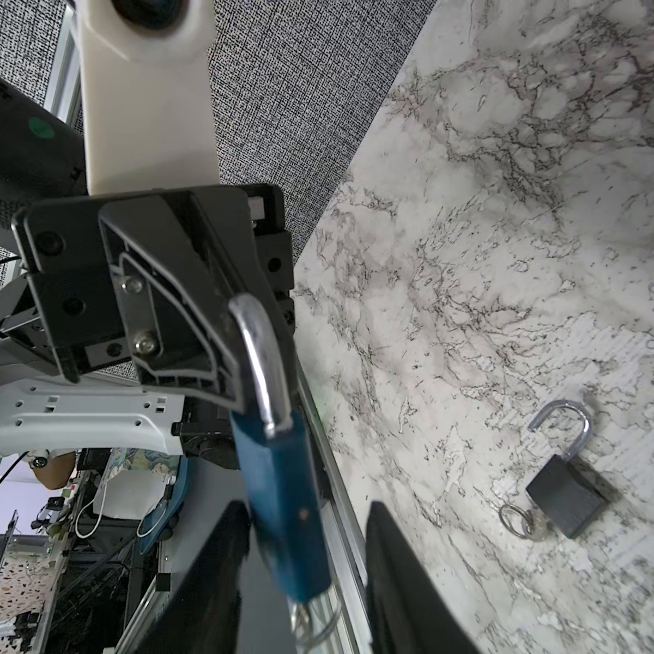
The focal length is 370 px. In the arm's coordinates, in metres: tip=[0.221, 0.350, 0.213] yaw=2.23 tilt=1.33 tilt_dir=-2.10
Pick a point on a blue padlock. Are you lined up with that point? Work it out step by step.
Blue padlock: at (286, 510)
Spot straight below the gripper: (629, 563)
Gap right in the image: about 0.015 m (measured in the arm's xy plane; from this camera angle, the point appears left of the landing spot)
Gap up in the image: about -0.002 m
Image right, in the arm's axes = (cos(yaw), sin(yaw)) = (cos(2.23), sin(2.23)) = (-0.612, 0.790)
Image up, in the arm's axes = (-sin(yaw), cos(yaw)) = (-0.790, -0.612)
Move = gap right * image right + gap up * image up = 0.015 * (-0.612, 0.790) + (-0.002) * (-0.790, -0.612) = (-0.008, 0.013) m
Target = tip + move = (0.221, 0.350) + (-0.008, 0.013) = (0.213, 0.363) m
Distance to move = sqrt((-0.008)^2 + 0.013^2) = 0.015 m
Lined up (within 0.02 m)? 0.015 < 0.02, so yes
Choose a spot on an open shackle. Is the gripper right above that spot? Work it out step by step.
Open shackle: at (586, 422)
Spot straight below the gripper: (629, 563)
Gap right in the image: about 0.013 m (measured in the arm's xy plane; from this camera angle, the point appears left of the landing spot)
Gap up in the image: about 0.062 m
Image right, in the arm's axes = (cos(yaw), sin(yaw)) = (cos(2.23), sin(2.23)) = (-0.612, 0.790)
Image up, in the arm's axes = (-sin(yaw), cos(yaw)) = (-0.790, -0.612)
Move = gap right * image right + gap up * image up = 0.013 * (-0.612, 0.790) + 0.062 * (-0.790, -0.612) = (-0.057, -0.028) m
Target = tip + move = (0.221, 0.350) + (-0.057, -0.028) = (0.164, 0.322) m
Distance to move = sqrt((-0.057)^2 + (-0.028)^2) = 0.064 m
Lined up (within 0.02 m)? 0.064 >= 0.02, so no
